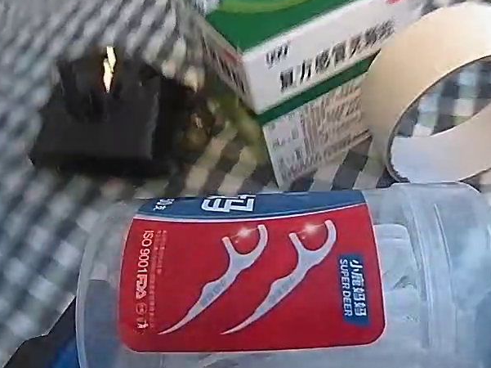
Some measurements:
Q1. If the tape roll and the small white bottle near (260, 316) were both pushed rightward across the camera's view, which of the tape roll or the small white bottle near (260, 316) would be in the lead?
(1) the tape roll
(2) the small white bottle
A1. (1)

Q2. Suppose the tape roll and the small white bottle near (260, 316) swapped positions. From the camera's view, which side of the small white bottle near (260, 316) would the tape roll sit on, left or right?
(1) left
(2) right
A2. (1)

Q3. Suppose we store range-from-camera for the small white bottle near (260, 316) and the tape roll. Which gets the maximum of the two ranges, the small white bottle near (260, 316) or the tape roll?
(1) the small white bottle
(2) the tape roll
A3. (2)

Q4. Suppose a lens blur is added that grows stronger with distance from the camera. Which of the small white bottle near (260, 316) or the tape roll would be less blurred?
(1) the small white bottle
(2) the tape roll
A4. (1)

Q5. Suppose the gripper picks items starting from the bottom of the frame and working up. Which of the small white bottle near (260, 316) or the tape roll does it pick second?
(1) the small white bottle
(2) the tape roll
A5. (2)

